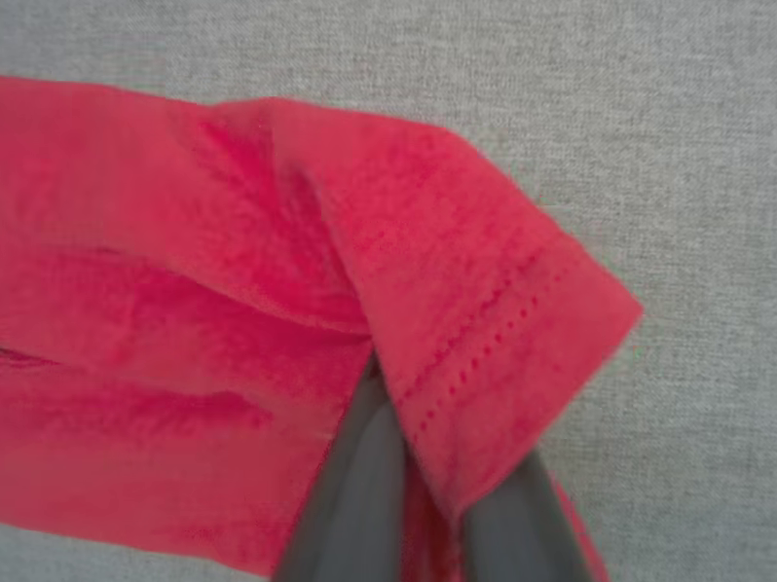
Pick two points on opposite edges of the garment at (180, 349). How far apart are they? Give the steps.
Real size ≈ 14.4 cm
Edge pixels: (138, 547), (234, 102)
Size in pixels = √((234 − 138)² + (547 − 102)²) = 455 px
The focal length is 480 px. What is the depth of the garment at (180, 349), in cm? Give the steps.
Distance from the camera = focal length × real size / size in pixels = 480 × 14.4 / 455 = 15.2 cm
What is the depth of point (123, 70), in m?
0.149
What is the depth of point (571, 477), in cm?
13.4
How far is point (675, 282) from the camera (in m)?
0.130
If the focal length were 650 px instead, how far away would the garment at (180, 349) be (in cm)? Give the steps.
Distance from the camera = focal length × real size / size in pixels = 650 × 14.4 / 455 = 20.6 cm
